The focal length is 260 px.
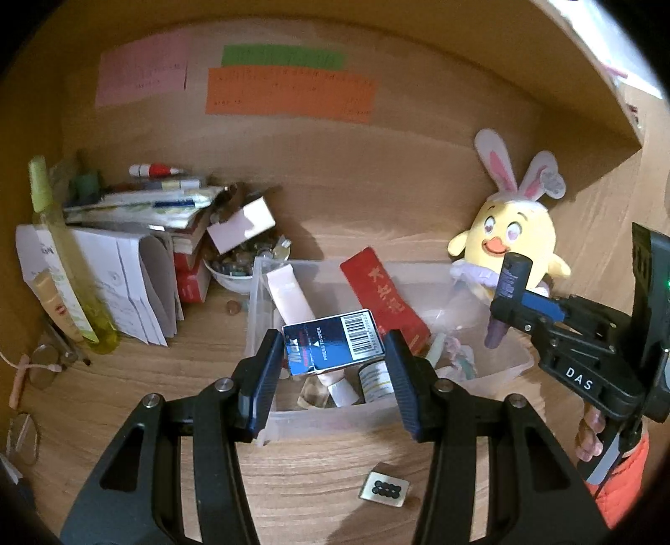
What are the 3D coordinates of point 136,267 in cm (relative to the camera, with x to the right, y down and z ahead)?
(-16.5, -0.3, 16.8)

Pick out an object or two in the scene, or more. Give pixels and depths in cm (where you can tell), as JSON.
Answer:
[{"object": "red packet", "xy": [387, 301], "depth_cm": 26.6}, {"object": "pink tube", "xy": [291, 297], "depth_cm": 23.9}, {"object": "clear plastic bin", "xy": [260, 293]}, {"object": "green bottle", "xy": [63, 255]}, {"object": "small tile", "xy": [384, 489], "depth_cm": 14.3}, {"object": "small dark blue box", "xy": [333, 346], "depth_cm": 11.8}]

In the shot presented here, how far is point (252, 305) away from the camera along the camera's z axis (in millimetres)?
201

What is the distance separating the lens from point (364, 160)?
1.065 ft

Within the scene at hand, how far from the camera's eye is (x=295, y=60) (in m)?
0.227

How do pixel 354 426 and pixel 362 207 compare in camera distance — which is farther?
pixel 362 207

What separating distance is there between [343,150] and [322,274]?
16.8 cm

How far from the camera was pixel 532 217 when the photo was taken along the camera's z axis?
28.5cm

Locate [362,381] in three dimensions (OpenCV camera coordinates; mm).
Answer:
(24, 98, 212)

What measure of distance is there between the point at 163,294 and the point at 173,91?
246mm

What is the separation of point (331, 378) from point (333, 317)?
0.106 metres

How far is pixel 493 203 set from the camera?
335 mm

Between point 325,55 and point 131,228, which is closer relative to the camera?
point 131,228

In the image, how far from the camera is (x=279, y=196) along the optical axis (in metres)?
0.333

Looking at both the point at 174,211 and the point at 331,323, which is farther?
the point at 174,211

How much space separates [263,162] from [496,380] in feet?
1.163

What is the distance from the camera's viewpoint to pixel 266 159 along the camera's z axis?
11.79 inches

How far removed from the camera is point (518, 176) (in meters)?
0.367
